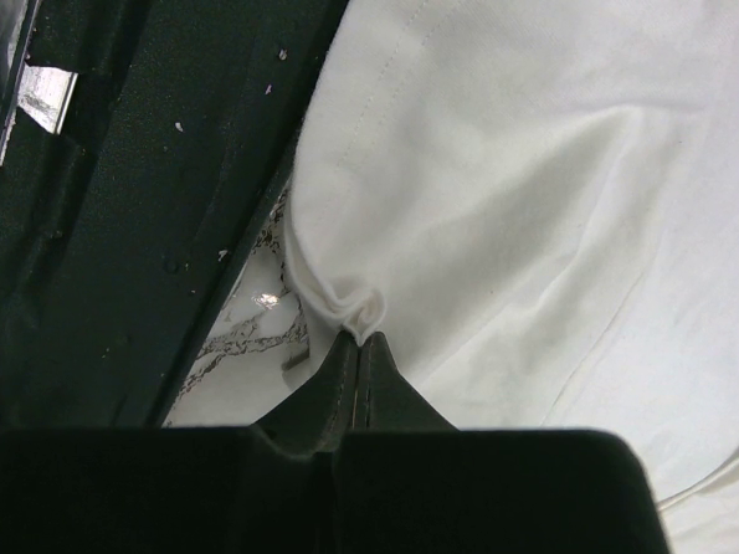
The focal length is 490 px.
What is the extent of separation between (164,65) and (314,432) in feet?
0.30

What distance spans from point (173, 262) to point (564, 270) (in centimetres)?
12.5

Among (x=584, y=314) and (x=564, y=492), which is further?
(x=584, y=314)

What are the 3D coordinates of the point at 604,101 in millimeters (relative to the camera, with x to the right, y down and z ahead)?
(67, -50, 136)

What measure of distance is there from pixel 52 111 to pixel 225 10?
1.87 inches

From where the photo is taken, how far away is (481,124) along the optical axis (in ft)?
0.45

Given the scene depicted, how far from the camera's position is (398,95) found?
131 mm

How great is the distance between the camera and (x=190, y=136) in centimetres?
12.4

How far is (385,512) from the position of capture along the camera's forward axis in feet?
0.10

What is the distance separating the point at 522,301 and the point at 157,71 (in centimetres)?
12.9

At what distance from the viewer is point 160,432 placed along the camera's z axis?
3.5 cm

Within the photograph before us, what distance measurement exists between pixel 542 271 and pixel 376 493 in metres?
0.14

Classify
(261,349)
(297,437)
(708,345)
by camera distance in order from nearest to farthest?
(297,437), (261,349), (708,345)

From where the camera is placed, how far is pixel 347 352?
0.411 feet

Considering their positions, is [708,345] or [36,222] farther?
[708,345]

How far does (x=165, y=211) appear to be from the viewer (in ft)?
0.43

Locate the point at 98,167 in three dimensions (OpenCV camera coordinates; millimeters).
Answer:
(-68, -28, 124)

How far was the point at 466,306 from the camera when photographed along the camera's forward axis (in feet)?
0.54

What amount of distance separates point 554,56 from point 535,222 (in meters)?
0.05

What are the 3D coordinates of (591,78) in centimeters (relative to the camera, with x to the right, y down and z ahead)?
(6.2, -5.5, 13.3)

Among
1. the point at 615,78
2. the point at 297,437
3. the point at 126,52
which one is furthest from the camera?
the point at 615,78

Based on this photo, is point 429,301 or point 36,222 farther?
point 429,301

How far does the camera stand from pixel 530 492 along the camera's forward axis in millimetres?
31
